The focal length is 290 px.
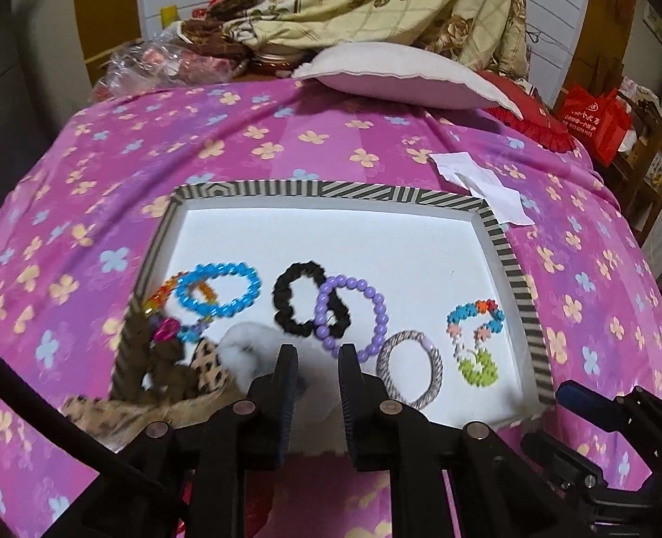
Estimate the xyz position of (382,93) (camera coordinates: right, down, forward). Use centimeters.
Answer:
(9.4, -31.1, 43.4)

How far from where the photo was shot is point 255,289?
0.228m

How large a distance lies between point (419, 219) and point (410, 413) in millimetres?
257

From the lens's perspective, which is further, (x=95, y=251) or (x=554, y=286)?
(x=554, y=286)

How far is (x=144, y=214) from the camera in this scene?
279mm

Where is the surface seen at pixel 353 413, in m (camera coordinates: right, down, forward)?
(0.007, 0.043, 0.078)

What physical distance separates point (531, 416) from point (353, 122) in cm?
46.5

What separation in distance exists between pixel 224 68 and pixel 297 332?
0.753m

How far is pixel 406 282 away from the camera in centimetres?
25.2

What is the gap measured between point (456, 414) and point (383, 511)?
0.093 metres

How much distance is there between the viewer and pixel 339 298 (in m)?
0.225

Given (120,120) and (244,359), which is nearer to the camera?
(244,359)

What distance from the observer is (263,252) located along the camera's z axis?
0.257 m

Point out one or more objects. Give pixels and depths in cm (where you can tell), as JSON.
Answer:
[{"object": "striped-rim white tray", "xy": [394, 196], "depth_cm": 28.2}, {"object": "black scrunchie", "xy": [303, 305], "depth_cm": 23.0}, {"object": "blue bead bracelet", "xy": [219, 294]}, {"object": "flower-bead bracelet", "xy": [478, 339]}, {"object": "purple bead bracelet", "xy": [352, 316]}, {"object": "pillow", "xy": [403, 79], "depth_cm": 37.8}]

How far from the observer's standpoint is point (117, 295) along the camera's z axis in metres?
0.219

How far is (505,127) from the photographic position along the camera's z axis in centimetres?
50.3

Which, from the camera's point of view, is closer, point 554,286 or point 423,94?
point 554,286

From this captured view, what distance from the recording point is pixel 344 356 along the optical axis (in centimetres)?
11.1
